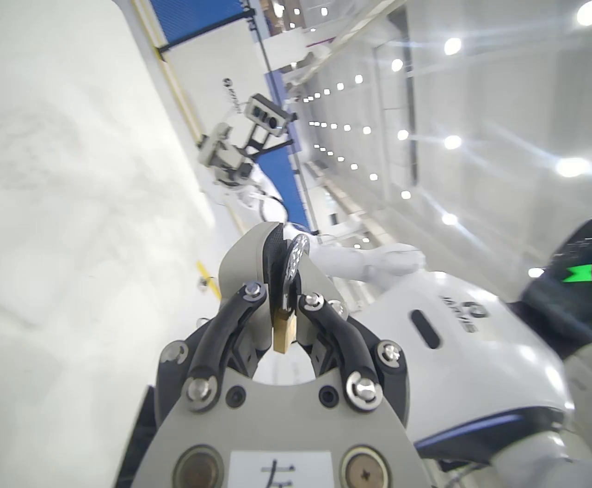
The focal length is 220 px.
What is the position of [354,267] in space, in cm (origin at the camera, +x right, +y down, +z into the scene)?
(17.6, 5.8, 58.2)

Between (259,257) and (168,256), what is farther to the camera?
(168,256)

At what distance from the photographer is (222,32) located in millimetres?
2492

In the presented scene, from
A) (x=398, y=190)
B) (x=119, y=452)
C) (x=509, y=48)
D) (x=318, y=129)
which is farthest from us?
(x=318, y=129)

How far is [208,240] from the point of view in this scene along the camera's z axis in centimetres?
65.5

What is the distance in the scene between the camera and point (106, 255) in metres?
0.284

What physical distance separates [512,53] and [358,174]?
433.8 cm

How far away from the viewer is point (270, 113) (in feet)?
1.121

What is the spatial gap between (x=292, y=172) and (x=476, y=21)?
3511 mm

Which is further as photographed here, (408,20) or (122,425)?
(408,20)

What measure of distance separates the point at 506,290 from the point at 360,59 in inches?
232.59

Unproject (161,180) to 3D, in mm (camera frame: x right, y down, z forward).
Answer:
(-277, -142, 477)

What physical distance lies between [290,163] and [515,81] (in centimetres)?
344.2

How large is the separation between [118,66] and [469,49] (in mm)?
4927

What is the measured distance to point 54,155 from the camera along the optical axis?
0.780 ft

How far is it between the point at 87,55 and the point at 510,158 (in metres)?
4.996

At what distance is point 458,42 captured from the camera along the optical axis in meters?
3.154

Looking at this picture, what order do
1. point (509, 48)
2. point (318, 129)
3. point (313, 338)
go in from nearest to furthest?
point (313, 338) → point (509, 48) → point (318, 129)

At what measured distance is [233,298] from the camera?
0.089m

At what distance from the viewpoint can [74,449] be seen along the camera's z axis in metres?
0.177

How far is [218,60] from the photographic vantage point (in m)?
2.636

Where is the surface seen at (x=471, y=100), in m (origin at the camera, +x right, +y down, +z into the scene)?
(3.039, -2.394, 3.415)
